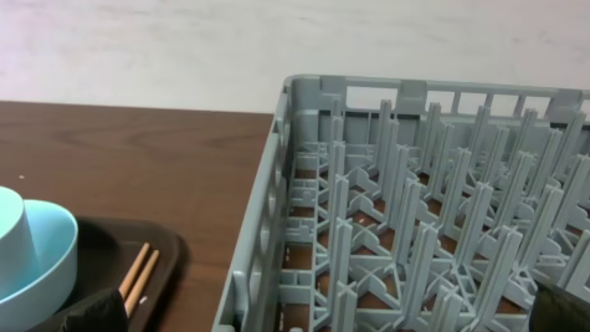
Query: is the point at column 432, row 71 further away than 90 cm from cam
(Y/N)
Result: N
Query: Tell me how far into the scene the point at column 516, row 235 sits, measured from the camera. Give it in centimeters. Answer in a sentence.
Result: In this image, the depth of the point at column 516, row 235 is roughly 22.8 cm.
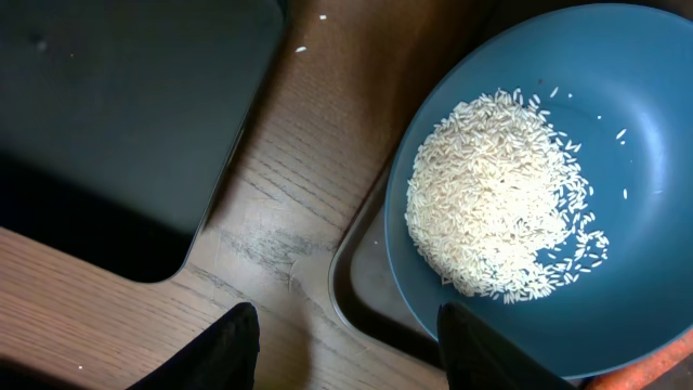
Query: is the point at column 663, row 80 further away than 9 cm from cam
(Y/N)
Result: Y
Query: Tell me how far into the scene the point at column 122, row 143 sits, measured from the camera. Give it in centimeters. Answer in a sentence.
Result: In this image, the depth of the point at column 122, row 143 is roughly 21.8 cm.
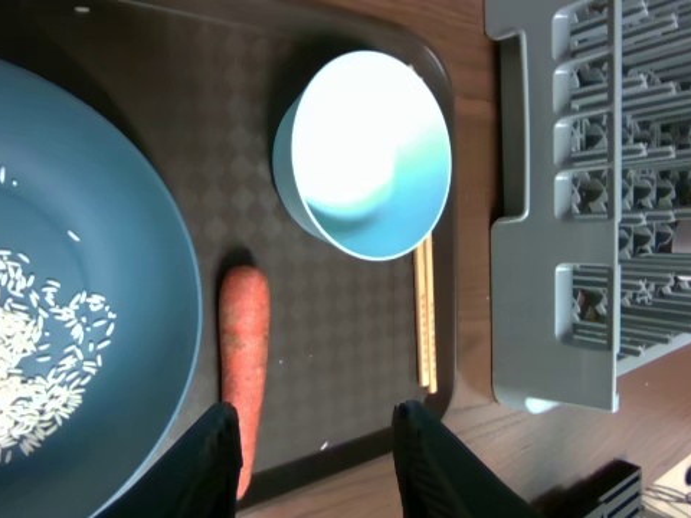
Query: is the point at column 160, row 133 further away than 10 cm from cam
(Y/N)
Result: Y
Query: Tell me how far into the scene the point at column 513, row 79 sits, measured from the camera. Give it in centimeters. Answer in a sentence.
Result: In this image, the depth of the point at column 513, row 79 is roughly 39.1 cm.
